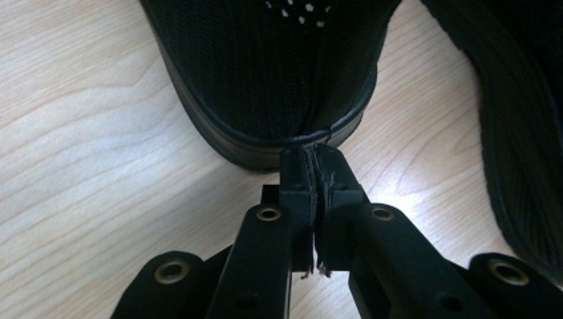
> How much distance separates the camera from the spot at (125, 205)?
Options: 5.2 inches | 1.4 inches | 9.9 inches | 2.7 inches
5.2 inches
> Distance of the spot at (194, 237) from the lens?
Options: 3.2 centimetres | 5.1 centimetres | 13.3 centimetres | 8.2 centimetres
13.3 centimetres
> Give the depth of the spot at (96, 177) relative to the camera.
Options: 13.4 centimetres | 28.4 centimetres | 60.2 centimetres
13.4 centimetres
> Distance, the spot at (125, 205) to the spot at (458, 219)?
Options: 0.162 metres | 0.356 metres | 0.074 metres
0.162 metres
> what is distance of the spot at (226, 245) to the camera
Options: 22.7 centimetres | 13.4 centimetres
13.4 centimetres
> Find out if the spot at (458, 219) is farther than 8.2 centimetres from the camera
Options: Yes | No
Yes
